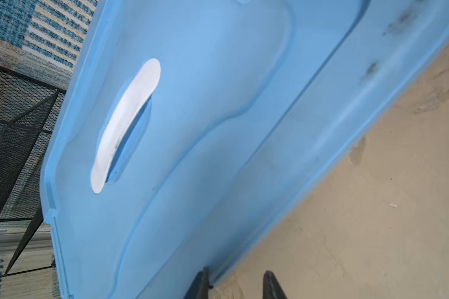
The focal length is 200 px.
The blue lid at column 222, row 98: still ahead of the fingertips after they advance 5.4 inches in the direction they face? Answer: No
Up or down, in the image from the gripper's camera, to point the fingers at the blue lid at column 222, row 98? Answer: Up
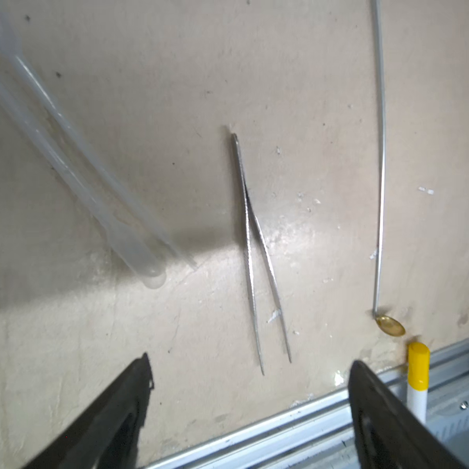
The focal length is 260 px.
The metal tweezers at column 249, row 215: still ahead of the fingertips after they advance 6 inches in the direction they face? Answer: No
Up or down, in the image from the gripper's camera, to point the fingers at the metal tweezers at column 249, row 215? Answer: Up
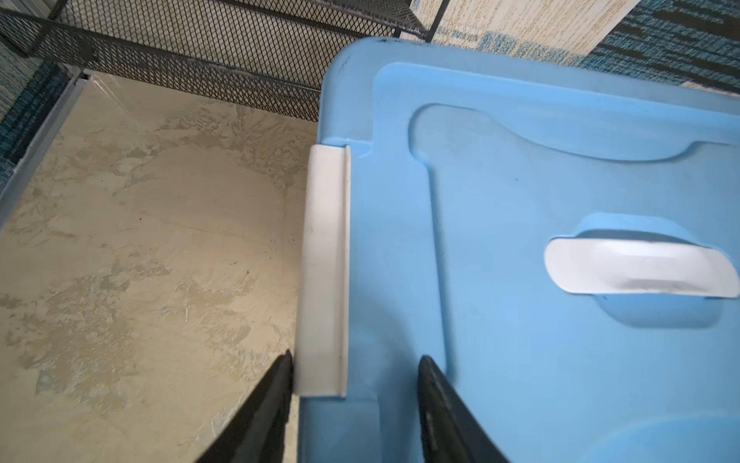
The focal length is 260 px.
The blue lid at column 507, row 153: still ahead of the fingertips after they advance 7 inches in the direction they face? Answer: No
Up or down, in the image from the gripper's camera, to point the fingers at the blue lid at column 507, row 153? Answer: Up
